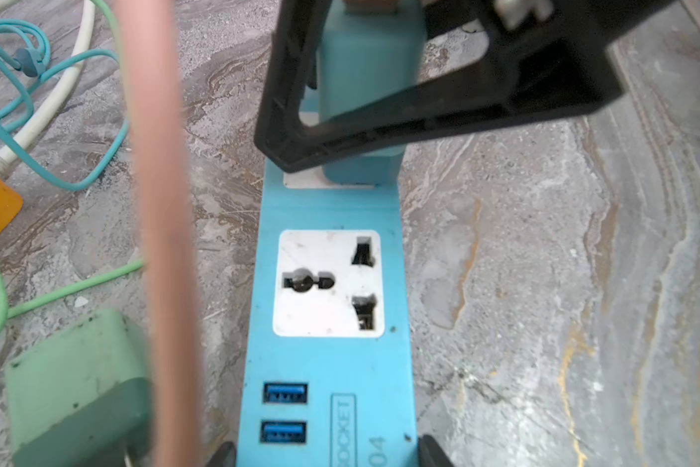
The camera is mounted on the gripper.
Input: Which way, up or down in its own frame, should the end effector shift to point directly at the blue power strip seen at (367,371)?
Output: Up.
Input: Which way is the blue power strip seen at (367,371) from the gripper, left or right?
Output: Right.
